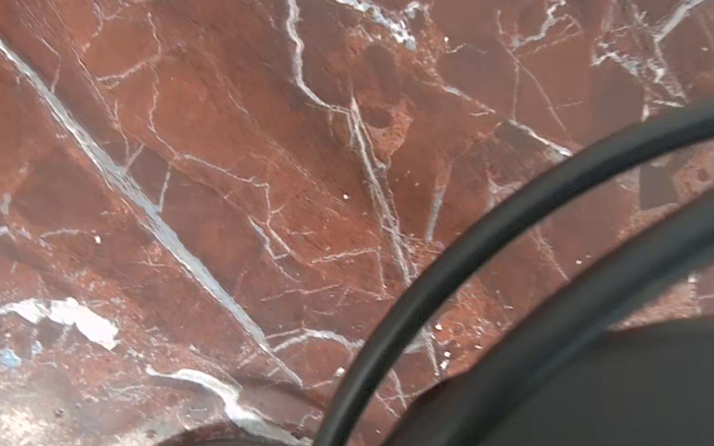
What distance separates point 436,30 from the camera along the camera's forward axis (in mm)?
272

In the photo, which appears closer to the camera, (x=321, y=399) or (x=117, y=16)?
(x=117, y=16)

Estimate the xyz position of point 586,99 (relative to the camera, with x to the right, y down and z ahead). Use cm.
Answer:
(11.9, -5.7, 30.0)

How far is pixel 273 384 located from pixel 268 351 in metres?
0.016

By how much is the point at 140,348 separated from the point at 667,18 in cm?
31.7

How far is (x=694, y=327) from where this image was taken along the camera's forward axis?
77mm

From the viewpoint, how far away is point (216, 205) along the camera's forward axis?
24.2 centimetres

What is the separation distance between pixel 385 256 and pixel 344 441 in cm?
18.2

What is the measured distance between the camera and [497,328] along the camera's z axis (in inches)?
11.47

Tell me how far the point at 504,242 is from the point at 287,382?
0.638 feet

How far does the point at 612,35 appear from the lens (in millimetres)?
301

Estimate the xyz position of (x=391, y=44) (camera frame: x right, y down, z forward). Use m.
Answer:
(0.015, -0.077, 0.265)

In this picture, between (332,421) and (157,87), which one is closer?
(332,421)

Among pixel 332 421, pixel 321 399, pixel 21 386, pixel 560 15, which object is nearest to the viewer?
pixel 332 421

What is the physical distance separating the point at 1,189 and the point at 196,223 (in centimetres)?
8.4

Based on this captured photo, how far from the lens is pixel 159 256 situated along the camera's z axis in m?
0.235

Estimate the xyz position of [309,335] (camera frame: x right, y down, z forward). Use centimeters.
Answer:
(-2.5, 5.5, 25.9)

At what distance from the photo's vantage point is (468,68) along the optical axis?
0.278m

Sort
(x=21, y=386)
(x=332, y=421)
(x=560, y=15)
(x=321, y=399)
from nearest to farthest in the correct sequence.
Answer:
(x=332, y=421) < (x=21, y=386) < (x=321, y=399) < (x=560, y=15)

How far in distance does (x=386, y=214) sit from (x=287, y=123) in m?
0.064

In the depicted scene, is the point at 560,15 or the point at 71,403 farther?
the point at 560,15

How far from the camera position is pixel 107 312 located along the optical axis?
229 millimetres

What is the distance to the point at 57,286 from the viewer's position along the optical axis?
0.222 meters
